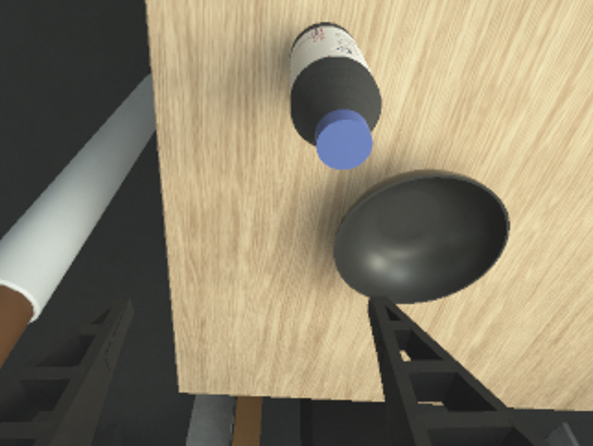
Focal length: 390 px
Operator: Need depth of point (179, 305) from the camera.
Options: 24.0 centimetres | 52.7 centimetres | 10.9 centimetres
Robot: 52.7 centimetres
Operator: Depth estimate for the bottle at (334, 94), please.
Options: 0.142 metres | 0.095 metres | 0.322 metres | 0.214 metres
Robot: 0.214 metres
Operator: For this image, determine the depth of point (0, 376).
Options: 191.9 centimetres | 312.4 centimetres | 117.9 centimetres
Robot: 191.9 centimetres
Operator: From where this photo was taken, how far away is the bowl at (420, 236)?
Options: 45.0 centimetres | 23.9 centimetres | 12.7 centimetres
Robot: 45.0 centimetres
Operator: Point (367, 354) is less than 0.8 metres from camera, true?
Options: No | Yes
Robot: Yes
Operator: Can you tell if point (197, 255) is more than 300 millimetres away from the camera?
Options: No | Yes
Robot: Yes
